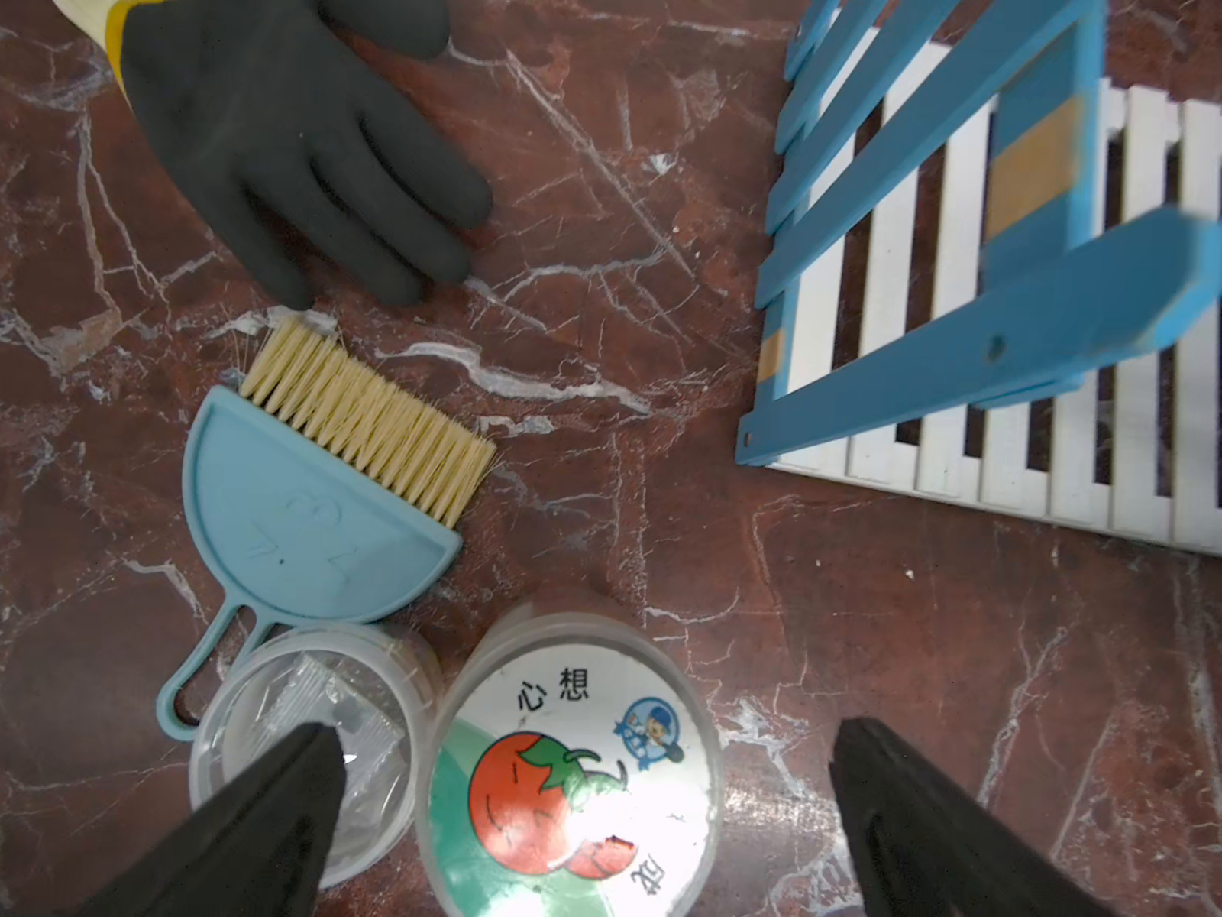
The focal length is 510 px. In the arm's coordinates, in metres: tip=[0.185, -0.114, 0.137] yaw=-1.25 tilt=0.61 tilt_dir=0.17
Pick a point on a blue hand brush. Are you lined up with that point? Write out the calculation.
Blue hand brush: at (331, 475)
Spot straight below the gripper: (570, 678)
Gap right in the image ≈ -0.096 m
Gap up in the image ≈ 0.058 m
Image right, in the arm's axes = (cos(yaw), sin(yaw)) = (cos(-1.25), sin(-1.25)) = (0.315, -0.949)
Image up, in the arm's axes = (-sin(yaw), cos(yaw)) = (0.949, 0.315)
Move = gap right × image right + gap up × image up = -0.096 × (0.315, -0.949) + 0.058 × (0.949, 0.315) = (0.025, 0.109) m
New position = tip + move = (0.185, -0.114) + (0.025, 0.109) = (0.210, -0.005) m
Length of the move = √(0.025² + 0.109²) = 0.112 m
Lined up (within 0.02 m)? 0.112 ≥ 0.02, so no
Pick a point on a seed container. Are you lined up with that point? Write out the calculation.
Seed container: at (572, 762)
Spot straight below the gripper: (570, 678)
Gap right in the image ≈ 0.001 m
Gap up in the image ≈ -0.020 m
Image right, in the arm's axes = (cos(yaw), sin(yaw)) = (cos(-1.25), sin(-1.25)) = (0.315, -0.949)
Image up, in the arm's axes = (-sin(yaw), cos(yaw)) = (0.949, 0.315)
Move = gap right × image right + gap up × image up = 0.001 × (0.315, -0.949) + (-0.020) × (0.949, 0.315) = (-0.019, -0.007) m
New position = tip + move = (0.185, -0.114) + (-0.019, -0.007) = (0.166, -0.121) m
Length of the move = √((-0.019)² + (-0.007)²) = 0.02025 m
Lined up (within 0.02 m)? 0.02025 ≥ 0.02, so no
